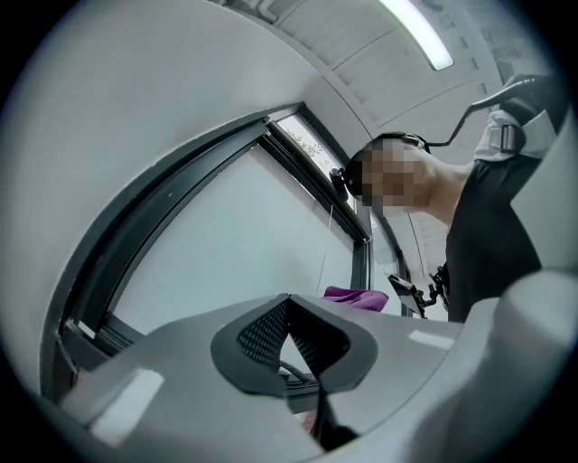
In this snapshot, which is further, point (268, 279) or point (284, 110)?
point (284, 110)

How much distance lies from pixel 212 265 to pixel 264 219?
20.5 cm

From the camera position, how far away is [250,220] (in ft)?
1.29

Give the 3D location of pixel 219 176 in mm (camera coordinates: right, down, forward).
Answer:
(-200, -155, 355)

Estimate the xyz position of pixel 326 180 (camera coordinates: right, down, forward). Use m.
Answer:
(0.159, -0.214, 0.554)

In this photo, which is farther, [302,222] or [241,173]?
[302,222]

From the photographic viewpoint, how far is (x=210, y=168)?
0.27 m

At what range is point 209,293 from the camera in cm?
26.9

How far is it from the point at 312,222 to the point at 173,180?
1.642ft

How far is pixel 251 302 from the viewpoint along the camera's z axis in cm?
8.8

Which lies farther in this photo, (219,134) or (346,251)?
(346,251)

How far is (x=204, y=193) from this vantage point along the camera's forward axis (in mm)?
316

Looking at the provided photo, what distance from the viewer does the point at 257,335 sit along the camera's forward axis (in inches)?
2.68

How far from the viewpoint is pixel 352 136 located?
3.584 ft

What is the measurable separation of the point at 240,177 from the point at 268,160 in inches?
6.51

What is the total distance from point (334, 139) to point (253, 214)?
122.9 cm

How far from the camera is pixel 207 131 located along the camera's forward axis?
270 millimetres
